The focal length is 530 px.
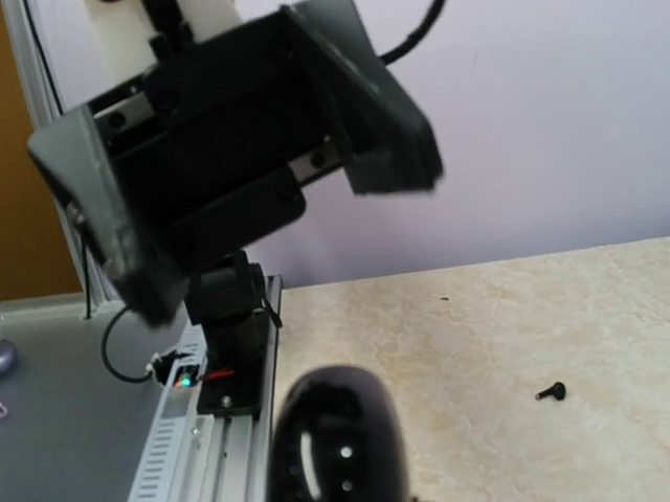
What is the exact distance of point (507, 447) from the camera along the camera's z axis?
45.7cm

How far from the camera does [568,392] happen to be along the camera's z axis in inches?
19.99

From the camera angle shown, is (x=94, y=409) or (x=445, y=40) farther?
(x=445, y=40)

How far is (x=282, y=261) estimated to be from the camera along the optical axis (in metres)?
0.827

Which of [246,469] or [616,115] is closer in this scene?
[246,469]

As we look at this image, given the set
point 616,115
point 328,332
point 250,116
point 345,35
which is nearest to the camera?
point 345,35

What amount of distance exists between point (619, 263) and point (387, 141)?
734 mm

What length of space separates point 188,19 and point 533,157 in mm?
702

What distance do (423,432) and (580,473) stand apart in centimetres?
14.9

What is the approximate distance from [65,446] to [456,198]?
0.622m

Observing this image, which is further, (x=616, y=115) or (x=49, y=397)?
(x=616, y=115)

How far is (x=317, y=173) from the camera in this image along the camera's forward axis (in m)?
0.196

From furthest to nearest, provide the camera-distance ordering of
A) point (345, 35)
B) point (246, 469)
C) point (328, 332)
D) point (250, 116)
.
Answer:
1. point (328, 332)
2. point (246, 469)
3. point (250, 116)
4. point (345, 35)

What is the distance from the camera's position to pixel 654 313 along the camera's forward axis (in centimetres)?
60.6

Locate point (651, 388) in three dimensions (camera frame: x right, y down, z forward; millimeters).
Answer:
(331, 141, 490)

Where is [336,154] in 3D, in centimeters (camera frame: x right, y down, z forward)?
(0.3, -3.6, 19.5)

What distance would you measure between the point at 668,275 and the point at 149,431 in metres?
0.705

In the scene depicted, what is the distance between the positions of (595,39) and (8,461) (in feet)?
3.048

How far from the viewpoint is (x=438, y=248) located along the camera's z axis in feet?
2.720

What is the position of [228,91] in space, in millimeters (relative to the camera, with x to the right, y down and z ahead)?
(-32, -50, 163)

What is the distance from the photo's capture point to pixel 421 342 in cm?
62.5

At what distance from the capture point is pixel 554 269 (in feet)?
2.437

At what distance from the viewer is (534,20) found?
0.688 m
